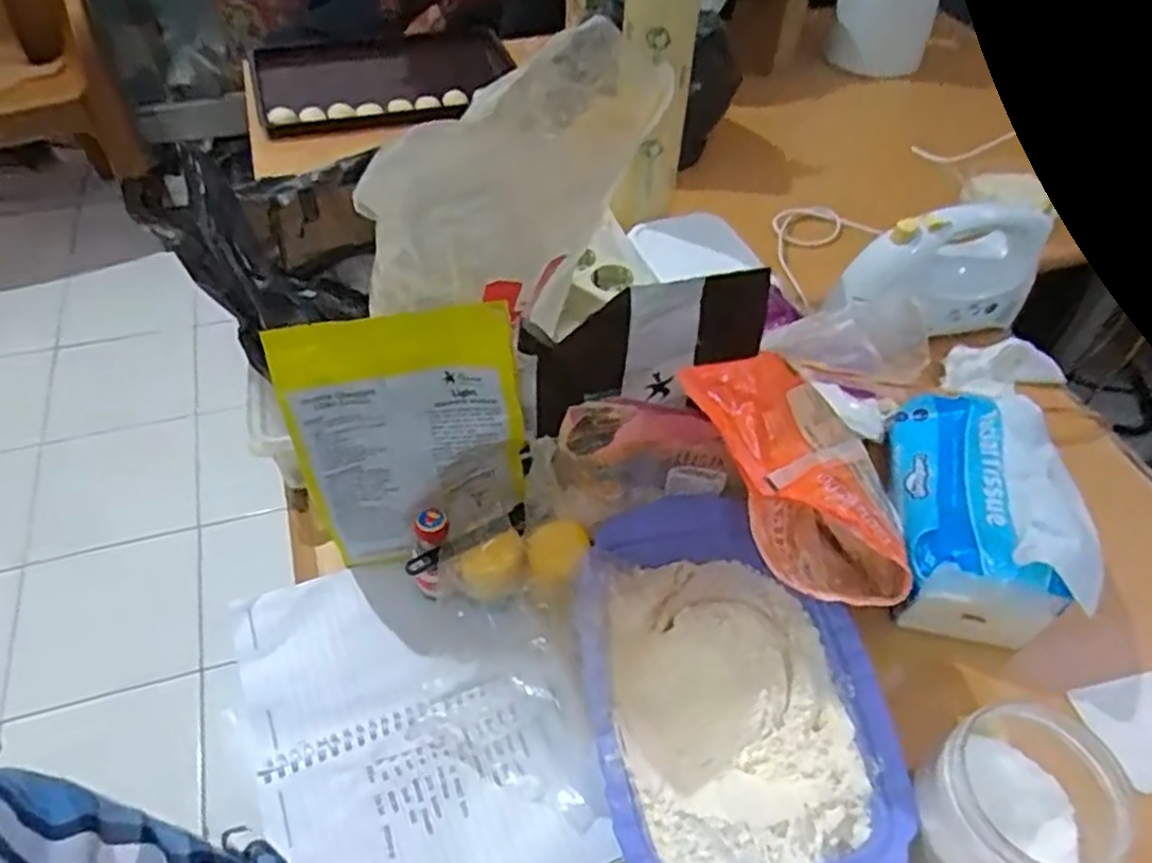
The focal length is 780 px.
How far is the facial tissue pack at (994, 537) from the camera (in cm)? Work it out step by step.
Edge pixels: (1001, 394), (1001, 647)
Actual size: about 19.6 cm
Size in pixels = 647 - 394 = 253 px
Distance = focal length * actual size / size in pixels = 780 * 19.6 / 253 = 60.4 cm
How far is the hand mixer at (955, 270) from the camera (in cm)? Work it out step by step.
Edge pixels: (843, 272), (1038, 271)
Actual size: about 19.1 cm
Size in pixels = sqrt((1038 - 843)^2 + (272 - 271)^2) = 195 px
Distance = focal length * actual size / size in pixels = 780 * 19.1 / 195 = 76.4 cm
